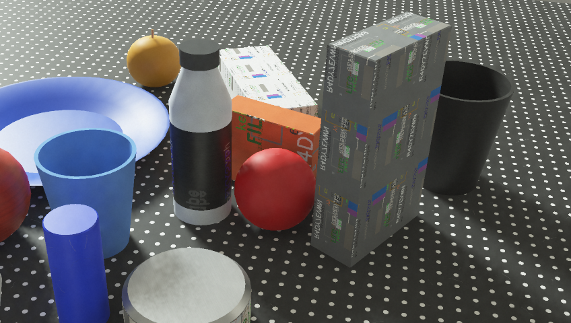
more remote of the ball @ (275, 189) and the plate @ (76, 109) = The plate.
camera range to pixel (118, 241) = 52.8 centimeters.
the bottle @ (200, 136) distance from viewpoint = 52.6 centimeters.
